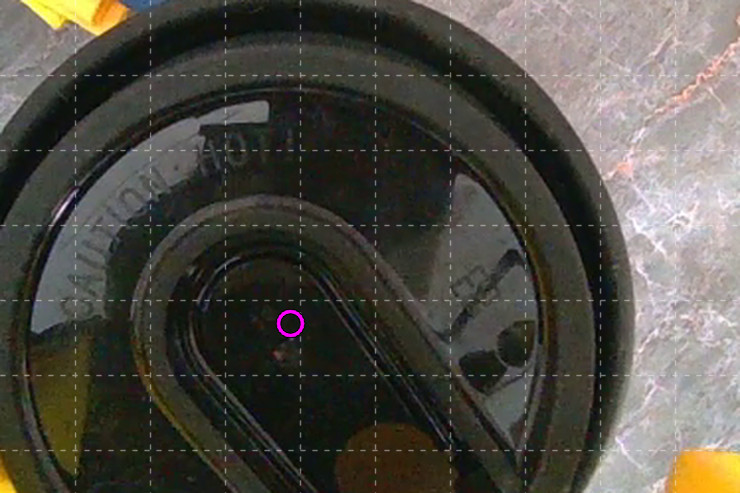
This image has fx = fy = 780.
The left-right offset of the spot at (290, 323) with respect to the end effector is 0.006 meters to the left.
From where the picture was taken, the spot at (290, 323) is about 0.092 meters away.
